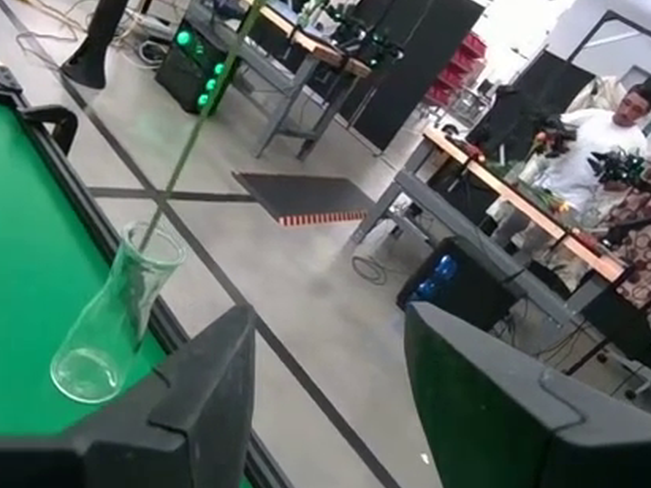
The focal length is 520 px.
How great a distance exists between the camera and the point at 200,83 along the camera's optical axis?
3.388 m

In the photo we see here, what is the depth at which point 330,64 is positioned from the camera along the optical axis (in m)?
3.326

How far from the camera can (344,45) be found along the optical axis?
3528 mm

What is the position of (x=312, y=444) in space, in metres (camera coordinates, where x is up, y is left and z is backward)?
(-0.686, 0.047, -1.766)

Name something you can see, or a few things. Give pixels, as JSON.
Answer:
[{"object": "clear flask vase", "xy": [111, 330]}]

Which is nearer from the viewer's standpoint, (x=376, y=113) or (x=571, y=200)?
(x=571, y=200)

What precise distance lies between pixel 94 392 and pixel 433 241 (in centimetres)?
299.2

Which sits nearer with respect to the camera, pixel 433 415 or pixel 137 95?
pixel 433 415

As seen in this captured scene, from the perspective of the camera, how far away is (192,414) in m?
0.061

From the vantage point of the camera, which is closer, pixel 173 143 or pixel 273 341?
pixel 273 341

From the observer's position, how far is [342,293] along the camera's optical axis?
279.2cm

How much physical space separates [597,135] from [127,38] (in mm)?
3280

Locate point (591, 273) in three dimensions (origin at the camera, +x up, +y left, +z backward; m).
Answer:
(-0.151, -1.376, -2.811)

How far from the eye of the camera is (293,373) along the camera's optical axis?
2005 mm

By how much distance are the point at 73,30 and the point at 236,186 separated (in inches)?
65.07

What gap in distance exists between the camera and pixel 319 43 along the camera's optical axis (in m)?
3.201

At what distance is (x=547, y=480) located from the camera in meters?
0.063

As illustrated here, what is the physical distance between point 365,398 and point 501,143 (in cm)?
185.3
